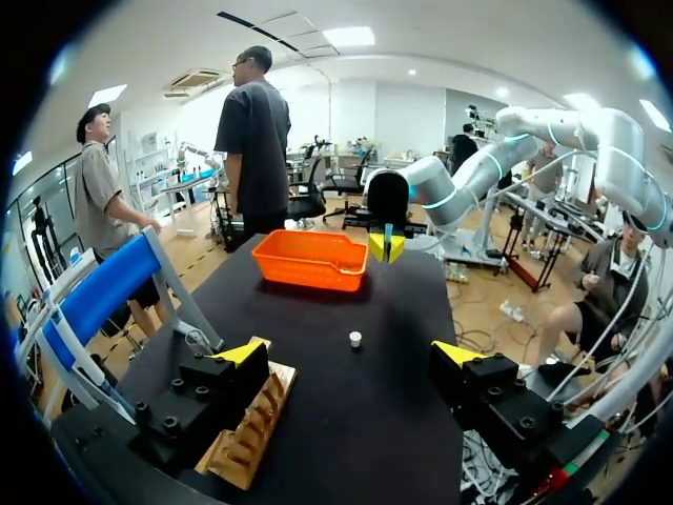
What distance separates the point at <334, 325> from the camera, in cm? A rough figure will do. Approximately 47 centimeters.
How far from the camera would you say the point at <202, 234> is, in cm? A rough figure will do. It's roughly 264 centimeters from the lens.
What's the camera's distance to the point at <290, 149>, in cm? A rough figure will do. The point at <290, 149> sits about 479 centimeters away.
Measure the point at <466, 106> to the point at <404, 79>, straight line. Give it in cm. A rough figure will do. The distance is about 157 centimeters.
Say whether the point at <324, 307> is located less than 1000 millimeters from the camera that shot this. yes
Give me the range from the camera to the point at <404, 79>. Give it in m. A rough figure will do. Its depth is about 3.38 meters.
